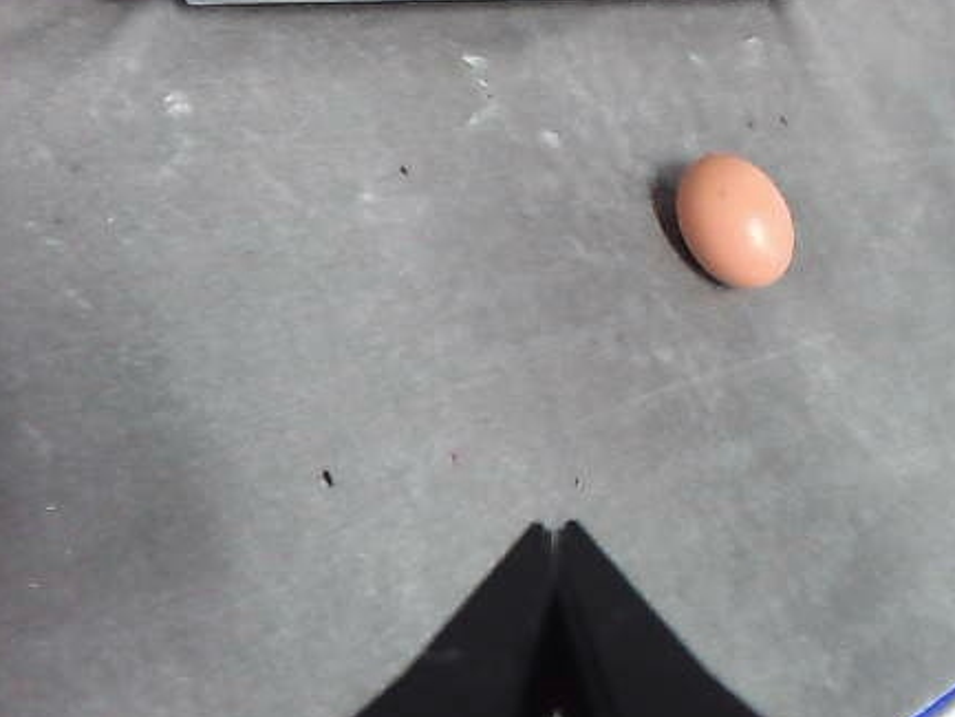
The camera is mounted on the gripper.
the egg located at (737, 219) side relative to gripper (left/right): Right.
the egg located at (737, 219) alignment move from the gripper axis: Right: 73 millimetres, then down: 38 millimetres.
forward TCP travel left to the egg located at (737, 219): 292 millimetres.
